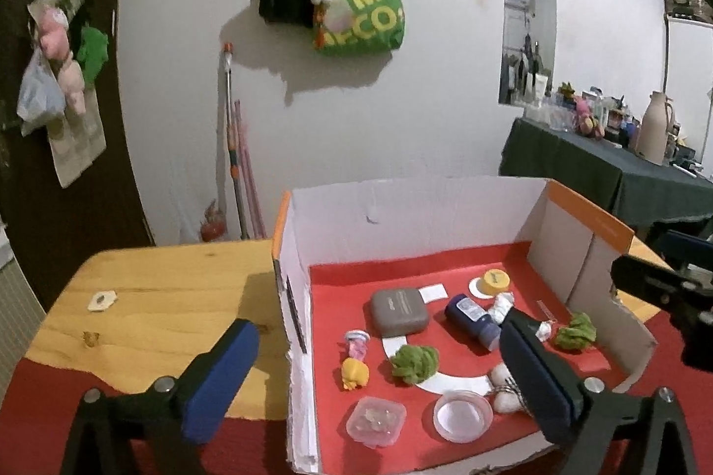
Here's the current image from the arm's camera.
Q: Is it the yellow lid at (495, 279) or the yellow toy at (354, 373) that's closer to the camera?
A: I'd say the yellow toy.
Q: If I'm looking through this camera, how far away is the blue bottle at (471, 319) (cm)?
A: Roughly 23.6 centimeters from the viewpoint.
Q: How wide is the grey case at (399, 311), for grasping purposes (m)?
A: It measures about 0.048 meters.
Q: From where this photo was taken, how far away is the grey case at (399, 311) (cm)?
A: 25.1 centimeters, roughly.
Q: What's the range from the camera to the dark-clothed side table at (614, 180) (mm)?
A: Somewhere near 656 millimeters.
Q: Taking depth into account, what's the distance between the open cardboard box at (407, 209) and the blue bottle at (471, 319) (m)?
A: Roughly 0.117 meters.
